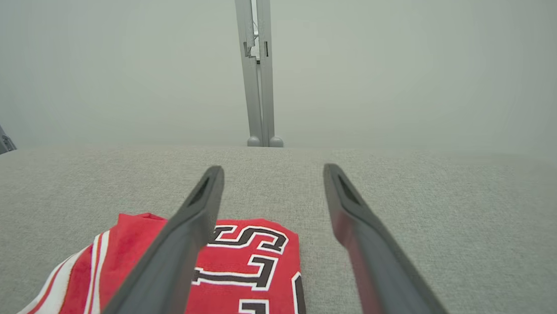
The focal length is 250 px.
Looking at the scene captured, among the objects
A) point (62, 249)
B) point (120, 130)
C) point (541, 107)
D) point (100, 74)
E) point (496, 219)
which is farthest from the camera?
point (120, 130)

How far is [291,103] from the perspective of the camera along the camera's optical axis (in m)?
0.682

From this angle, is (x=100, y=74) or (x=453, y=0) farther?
(x=100, y=74)

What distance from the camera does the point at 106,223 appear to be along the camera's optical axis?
0.274 metres

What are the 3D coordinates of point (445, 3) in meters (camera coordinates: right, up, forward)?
(0.352, 0.324, 0.526)

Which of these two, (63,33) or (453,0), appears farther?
(63,33)

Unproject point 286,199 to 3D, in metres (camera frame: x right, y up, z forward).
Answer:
(0.010, -0.051, 0.306)

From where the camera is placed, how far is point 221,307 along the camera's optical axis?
17.0 centimetres

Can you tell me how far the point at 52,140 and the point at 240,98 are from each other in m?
0.747

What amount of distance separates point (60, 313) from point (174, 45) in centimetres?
62.9

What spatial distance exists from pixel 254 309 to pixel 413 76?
62.9cm

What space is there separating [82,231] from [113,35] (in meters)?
0.600

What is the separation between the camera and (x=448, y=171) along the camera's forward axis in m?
0.360

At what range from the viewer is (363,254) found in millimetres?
72

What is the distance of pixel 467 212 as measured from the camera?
288mm

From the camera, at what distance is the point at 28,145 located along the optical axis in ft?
2.889

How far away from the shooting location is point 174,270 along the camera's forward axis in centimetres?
6.4

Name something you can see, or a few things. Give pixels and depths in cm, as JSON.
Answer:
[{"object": "folded jersey", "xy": [239, 275], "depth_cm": 18.5}]
